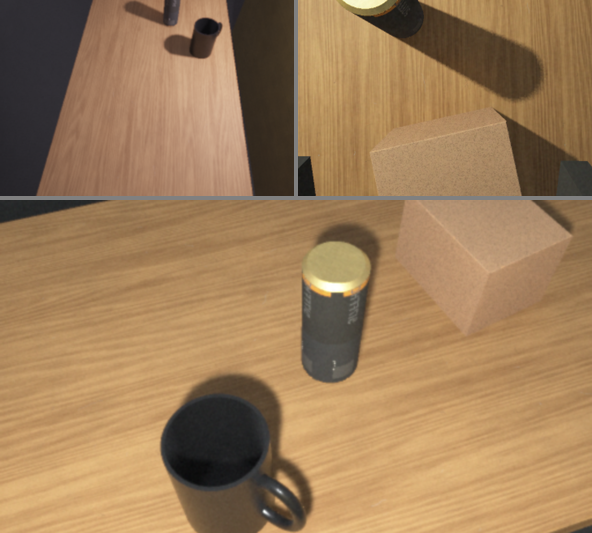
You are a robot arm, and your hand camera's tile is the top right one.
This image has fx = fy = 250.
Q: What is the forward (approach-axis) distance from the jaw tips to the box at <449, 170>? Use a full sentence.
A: The along-axis distance from the fingertips to the box at <449, 170> works out to 9.9 cm.
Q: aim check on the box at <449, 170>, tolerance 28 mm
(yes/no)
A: no
